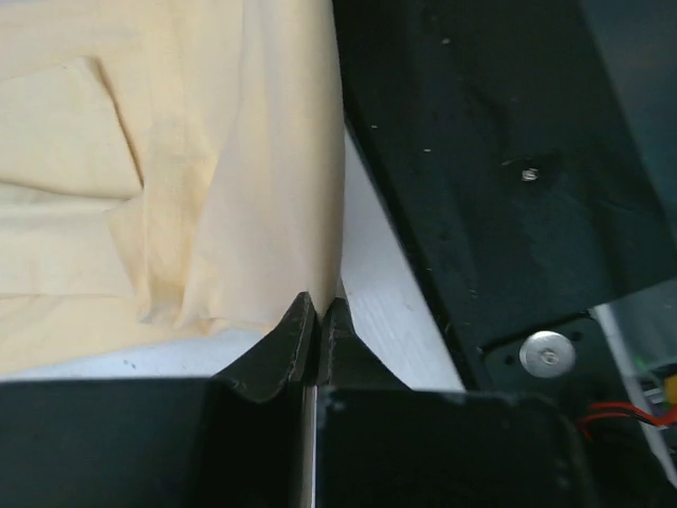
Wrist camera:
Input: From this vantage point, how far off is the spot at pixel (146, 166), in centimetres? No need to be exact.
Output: 27
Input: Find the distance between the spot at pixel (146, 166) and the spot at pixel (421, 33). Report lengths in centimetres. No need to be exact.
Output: 19
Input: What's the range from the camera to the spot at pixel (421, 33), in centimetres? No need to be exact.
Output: 24
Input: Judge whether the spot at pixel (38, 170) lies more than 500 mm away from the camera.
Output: no
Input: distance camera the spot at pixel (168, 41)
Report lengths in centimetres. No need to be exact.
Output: 26
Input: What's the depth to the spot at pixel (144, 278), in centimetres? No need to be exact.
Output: 28
